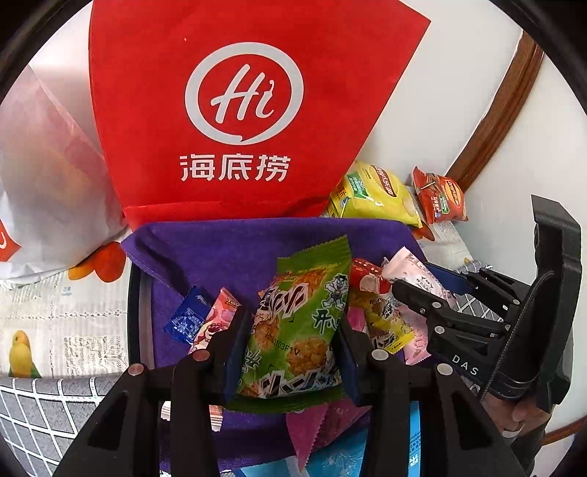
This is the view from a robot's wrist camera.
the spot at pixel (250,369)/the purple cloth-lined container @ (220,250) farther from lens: The purple cloth-lined container @ (220,250).
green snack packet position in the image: (297,315)
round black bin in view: No.
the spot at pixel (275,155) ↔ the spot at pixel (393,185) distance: 240 millimetres.
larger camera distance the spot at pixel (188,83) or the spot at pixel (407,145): The spot at pixel (407,145).
